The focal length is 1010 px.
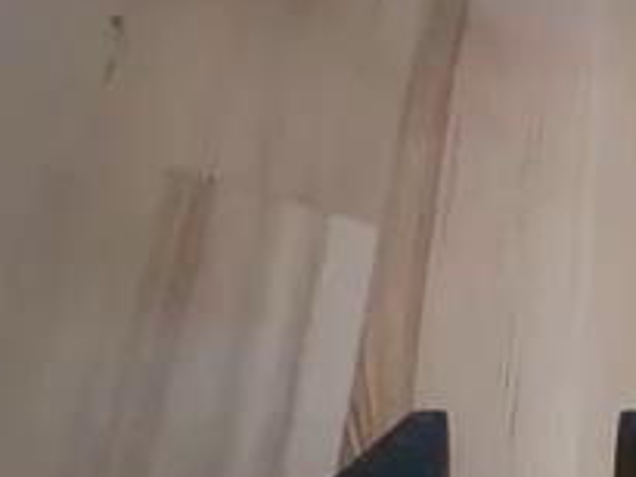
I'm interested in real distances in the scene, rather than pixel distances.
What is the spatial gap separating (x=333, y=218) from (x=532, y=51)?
6.5 cm

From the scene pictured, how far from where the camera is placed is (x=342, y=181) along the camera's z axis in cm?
19.4

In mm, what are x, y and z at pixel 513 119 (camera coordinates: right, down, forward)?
(42, -25, 210)

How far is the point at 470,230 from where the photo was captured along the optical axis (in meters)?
0.195

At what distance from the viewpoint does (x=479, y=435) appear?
17.6 cm

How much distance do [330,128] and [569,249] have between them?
53mm

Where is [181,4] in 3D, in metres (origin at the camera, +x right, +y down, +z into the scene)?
(-0.026, -0.046, 0.205)

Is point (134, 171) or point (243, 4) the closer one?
point (134, 171)

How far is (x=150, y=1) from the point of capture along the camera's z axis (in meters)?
0.204

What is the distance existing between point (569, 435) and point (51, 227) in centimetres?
9.8

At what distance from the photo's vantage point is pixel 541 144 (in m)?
0.209

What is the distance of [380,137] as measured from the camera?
201 mm

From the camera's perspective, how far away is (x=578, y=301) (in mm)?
193

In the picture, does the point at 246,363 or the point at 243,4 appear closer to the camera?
the point at 246,363

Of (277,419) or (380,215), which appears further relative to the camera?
(380,215)

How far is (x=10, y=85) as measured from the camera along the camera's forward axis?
189 mm

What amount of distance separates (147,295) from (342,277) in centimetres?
3.5

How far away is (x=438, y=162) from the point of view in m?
0.201

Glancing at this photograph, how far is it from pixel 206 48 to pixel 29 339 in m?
0.067

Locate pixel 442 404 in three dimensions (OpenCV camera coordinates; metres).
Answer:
(0.023, 0.030, 0.178)
